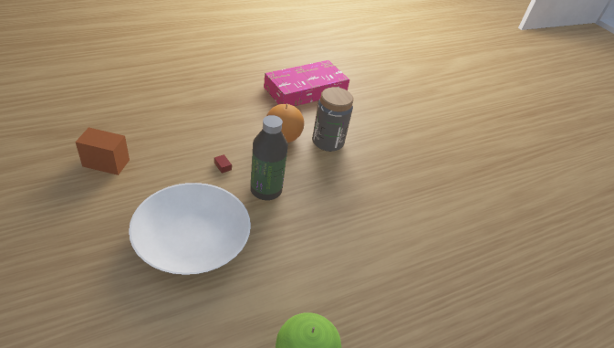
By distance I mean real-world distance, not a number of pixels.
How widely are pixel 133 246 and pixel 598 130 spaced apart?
40.90 inches

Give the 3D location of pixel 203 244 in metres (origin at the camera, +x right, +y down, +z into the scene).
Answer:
(-0.159, 0.108, 0.703)

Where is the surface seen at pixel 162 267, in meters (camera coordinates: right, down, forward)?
(-0.204, 0.132, 0.642)

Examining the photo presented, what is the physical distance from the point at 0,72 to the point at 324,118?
69.5 centimetres

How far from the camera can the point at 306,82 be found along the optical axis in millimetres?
1009

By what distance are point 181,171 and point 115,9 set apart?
656mm

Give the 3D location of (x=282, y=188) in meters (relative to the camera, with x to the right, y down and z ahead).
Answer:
(-0.043, 0.026, 0.805)

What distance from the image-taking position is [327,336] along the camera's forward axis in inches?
21.44

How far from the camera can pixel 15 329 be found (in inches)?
22.54

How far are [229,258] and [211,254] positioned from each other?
0.139ft

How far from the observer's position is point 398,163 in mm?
909

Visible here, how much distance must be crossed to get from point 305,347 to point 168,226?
0.31 m

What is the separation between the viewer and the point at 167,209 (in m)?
0.73

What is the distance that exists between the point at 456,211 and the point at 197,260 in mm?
462

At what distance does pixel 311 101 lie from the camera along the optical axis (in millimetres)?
1023

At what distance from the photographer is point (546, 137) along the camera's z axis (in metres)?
1.04

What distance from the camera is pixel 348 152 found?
0.92 meters

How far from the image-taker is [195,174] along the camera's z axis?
0.82m
